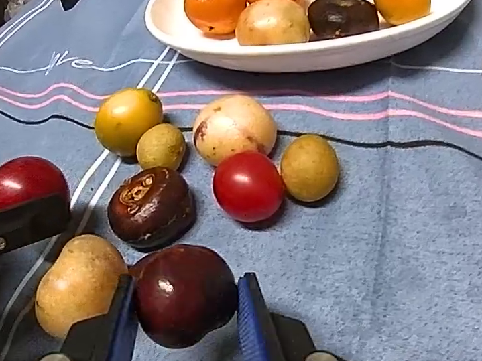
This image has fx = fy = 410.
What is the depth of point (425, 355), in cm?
11.4
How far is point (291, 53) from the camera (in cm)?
19.8
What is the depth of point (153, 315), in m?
0.107
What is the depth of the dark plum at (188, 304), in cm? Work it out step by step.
Actual size ≈ 2.7 cm
Opposite edges: (165, 248), (202, 337)
Apparent size = √((202 - 165)² + (337 - 248)²) = 96 px
Depth = focal length × actual size / apparent size = 410 × 2.7 / 96 = 11.5 cm
